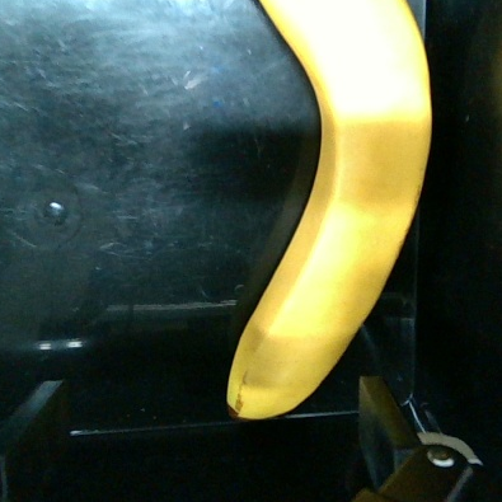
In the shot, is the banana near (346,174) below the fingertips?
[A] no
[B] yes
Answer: A
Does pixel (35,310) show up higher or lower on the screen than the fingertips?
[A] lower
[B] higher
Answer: B
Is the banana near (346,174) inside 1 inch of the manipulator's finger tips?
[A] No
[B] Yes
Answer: A
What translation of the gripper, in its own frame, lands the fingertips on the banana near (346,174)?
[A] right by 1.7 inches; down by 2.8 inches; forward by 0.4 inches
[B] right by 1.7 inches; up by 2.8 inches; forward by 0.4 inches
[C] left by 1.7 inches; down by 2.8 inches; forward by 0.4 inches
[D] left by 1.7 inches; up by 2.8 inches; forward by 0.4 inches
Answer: B
